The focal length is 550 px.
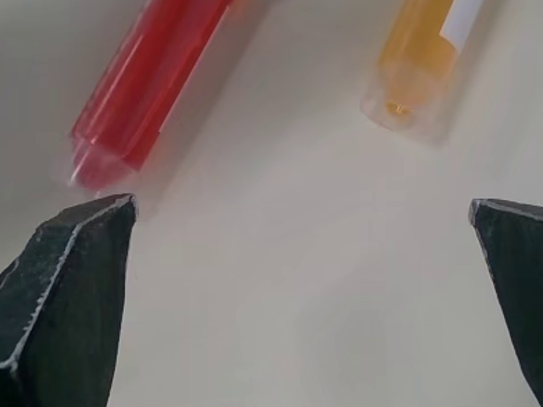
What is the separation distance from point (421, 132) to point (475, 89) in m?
0.031

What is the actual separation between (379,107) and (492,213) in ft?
0.419

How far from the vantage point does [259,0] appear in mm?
220

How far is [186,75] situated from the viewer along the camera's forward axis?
7.87 inches

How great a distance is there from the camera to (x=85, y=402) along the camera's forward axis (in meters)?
0.073

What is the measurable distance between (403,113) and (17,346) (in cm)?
18.5

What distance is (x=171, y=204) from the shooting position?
0.671 feet

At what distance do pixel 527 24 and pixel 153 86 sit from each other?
159mm

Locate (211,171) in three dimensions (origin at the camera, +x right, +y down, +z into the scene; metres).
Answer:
(-0.022, -0.012, 0.208)

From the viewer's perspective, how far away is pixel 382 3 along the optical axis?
0.736 feet

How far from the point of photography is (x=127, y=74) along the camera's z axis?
19.0 centimetres

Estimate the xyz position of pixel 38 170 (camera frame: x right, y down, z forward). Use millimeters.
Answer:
(-88, -13, 204)

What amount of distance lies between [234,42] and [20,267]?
0.545 feet

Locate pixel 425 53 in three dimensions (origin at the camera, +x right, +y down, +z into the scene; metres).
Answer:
(0.060, -0.058, 0.207)

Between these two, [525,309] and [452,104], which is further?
[452,104]

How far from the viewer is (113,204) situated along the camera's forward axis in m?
0.094

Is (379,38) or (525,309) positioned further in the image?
(379,38)

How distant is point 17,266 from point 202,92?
0.501ft

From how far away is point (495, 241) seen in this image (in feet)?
0.315

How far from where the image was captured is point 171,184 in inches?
8.12
